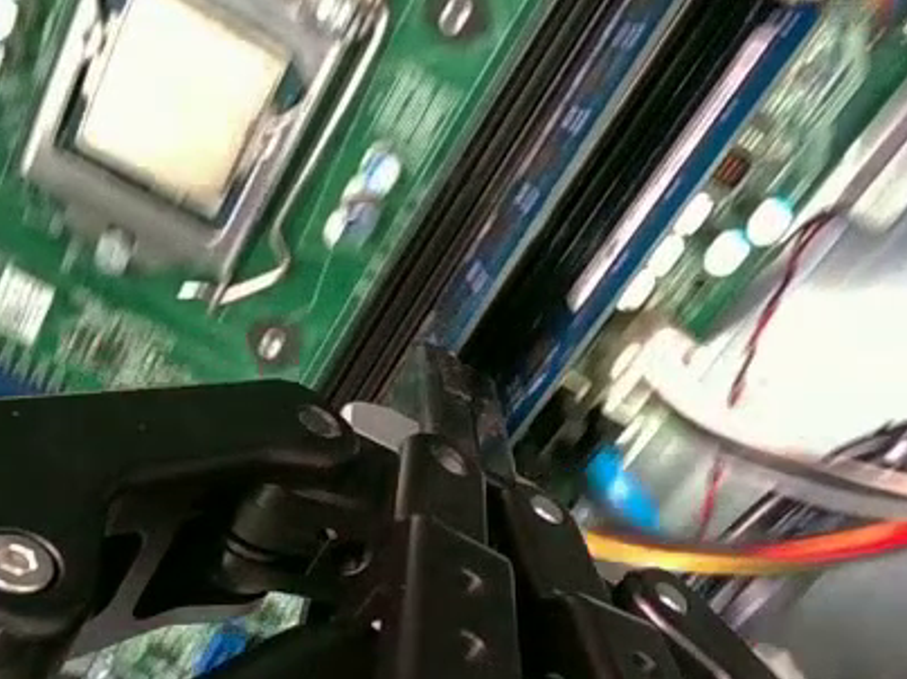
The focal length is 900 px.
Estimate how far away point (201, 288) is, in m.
0.187
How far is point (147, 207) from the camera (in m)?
0.176
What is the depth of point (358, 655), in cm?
8.8
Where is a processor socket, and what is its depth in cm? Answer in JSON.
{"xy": [181, 100], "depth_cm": 16.5}
